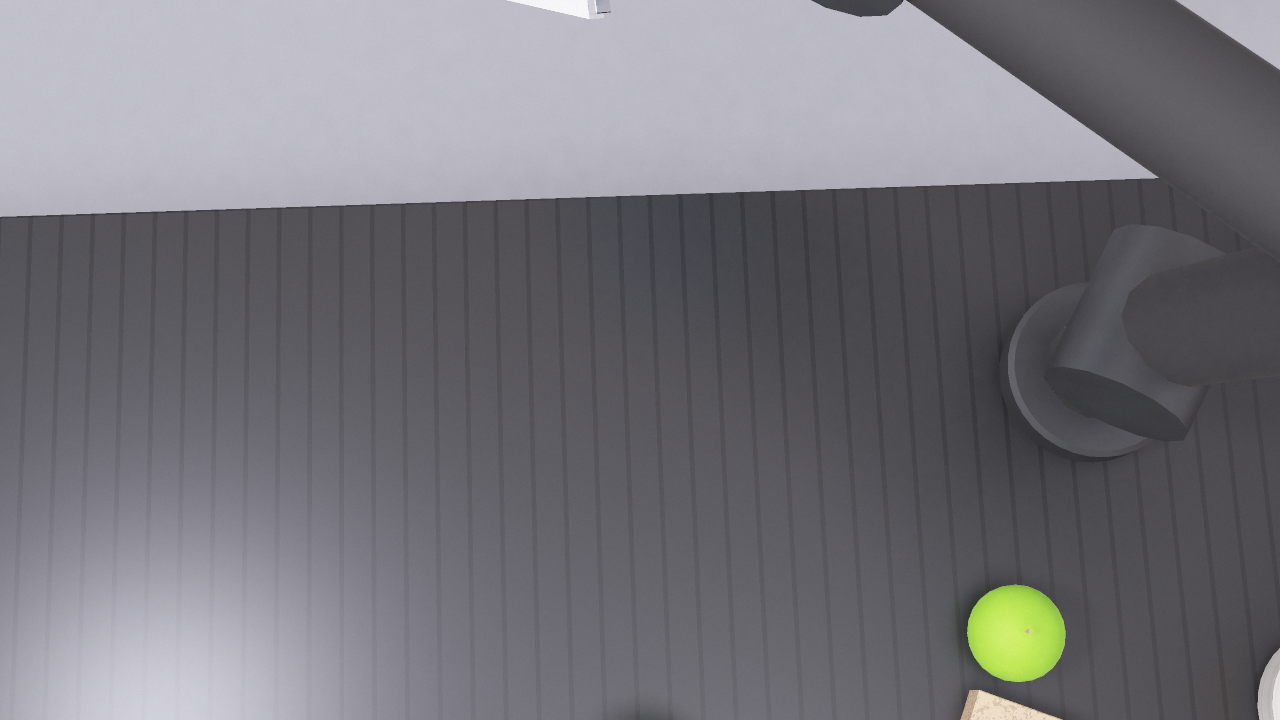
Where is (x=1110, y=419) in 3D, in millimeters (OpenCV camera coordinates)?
(313, 40, 1077)

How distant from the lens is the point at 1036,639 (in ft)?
3.612

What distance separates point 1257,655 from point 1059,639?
0.164 m

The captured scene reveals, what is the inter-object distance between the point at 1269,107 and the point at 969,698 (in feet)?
1.695

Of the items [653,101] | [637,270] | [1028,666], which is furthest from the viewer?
[653,101]

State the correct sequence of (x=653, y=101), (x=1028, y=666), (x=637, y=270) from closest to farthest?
(x=1028, y=666)
(x=637, y=270)
(x=653, y=101)

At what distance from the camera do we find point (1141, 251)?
1.027 meters

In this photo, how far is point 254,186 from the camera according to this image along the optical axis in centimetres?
212.0

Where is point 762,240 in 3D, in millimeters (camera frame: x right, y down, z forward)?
(92, -90, 1218)

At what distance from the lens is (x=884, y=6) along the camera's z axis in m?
0.876

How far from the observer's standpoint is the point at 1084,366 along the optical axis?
3.323 ft

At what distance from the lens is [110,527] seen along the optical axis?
117.1 centimetres

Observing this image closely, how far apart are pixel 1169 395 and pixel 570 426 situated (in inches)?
16.64

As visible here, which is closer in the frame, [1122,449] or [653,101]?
[1122,449]

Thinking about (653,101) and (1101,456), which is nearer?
(1101,456)

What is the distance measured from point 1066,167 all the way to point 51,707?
1478mm

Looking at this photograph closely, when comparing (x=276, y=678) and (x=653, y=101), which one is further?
(x=653, y=101)

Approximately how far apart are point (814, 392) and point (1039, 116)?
3.581 feet

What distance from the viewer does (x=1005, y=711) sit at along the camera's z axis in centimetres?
111.9

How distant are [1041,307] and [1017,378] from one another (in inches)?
2.20

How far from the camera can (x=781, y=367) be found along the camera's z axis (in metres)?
1.199

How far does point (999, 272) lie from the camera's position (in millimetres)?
1215

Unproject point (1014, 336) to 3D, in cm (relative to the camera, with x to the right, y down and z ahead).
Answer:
(27.1, -1.7, 117.2)
